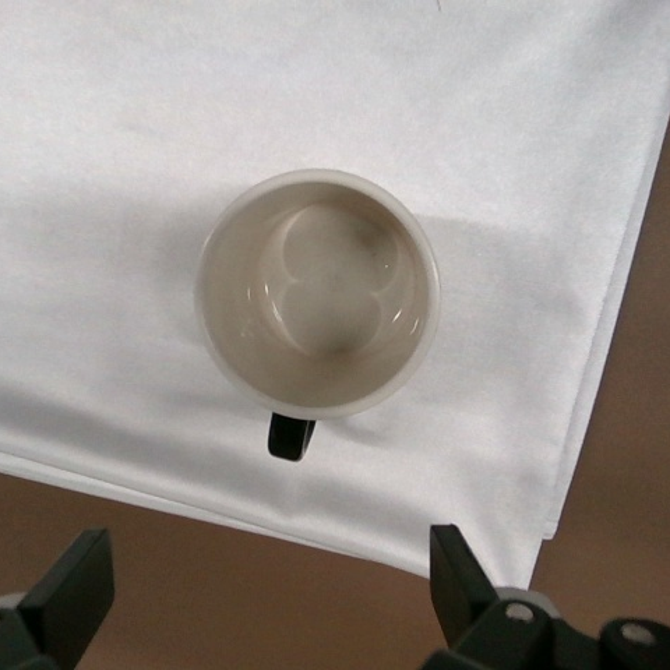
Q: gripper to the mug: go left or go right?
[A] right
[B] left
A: A
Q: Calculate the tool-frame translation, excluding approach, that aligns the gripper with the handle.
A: 5 mm right, 5 mm up
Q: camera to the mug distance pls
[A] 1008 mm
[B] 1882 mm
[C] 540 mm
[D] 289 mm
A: D
